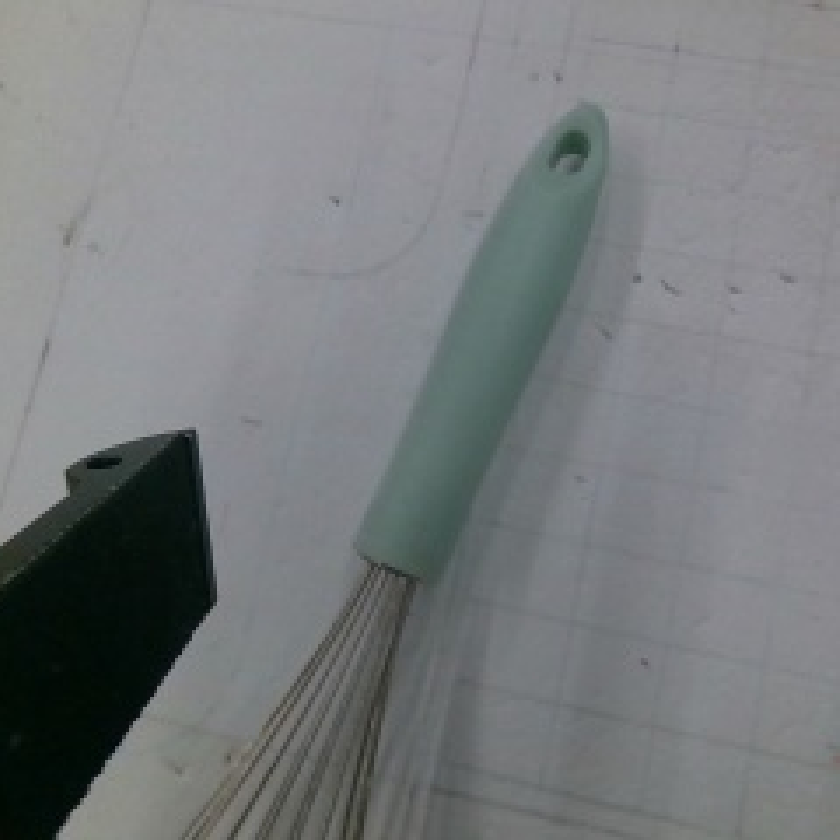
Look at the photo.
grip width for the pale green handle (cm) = 2.3
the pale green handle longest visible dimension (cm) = 12.5
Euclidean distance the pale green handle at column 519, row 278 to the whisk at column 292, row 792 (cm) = 13.8
